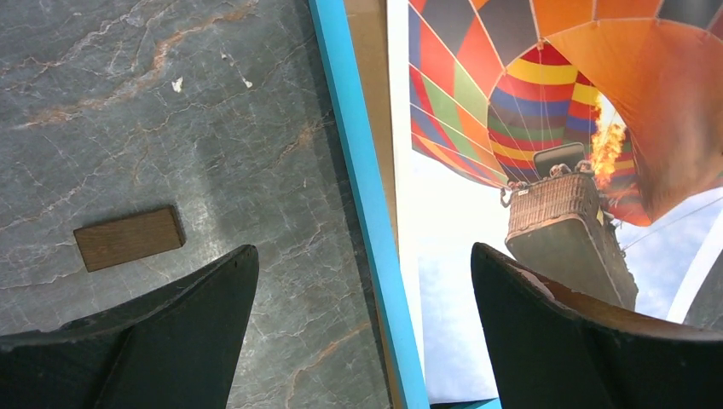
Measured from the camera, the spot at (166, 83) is 257 mm away.
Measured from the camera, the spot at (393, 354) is 309 mm away.
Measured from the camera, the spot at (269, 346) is 297 mm away.
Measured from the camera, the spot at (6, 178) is 234 mm away.
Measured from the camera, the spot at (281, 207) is 290 mm away.
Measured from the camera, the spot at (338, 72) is 267 mm away.
